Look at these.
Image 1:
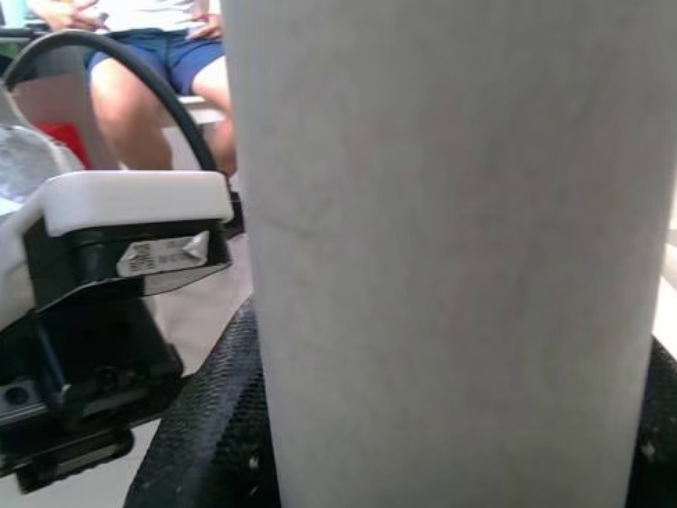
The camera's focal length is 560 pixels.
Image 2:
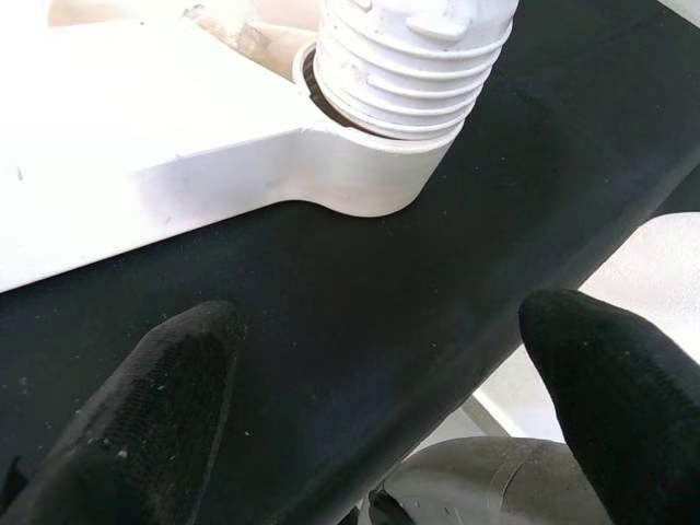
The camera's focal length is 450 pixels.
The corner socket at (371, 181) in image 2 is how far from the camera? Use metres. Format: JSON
{"answer_m": 0.17}
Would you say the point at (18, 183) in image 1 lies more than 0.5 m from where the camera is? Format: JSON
{"answer": false}
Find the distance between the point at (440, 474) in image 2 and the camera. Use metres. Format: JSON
{"answer_m": 0.36}
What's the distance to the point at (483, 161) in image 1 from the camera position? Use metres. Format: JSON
{"answer_m": 0.05}
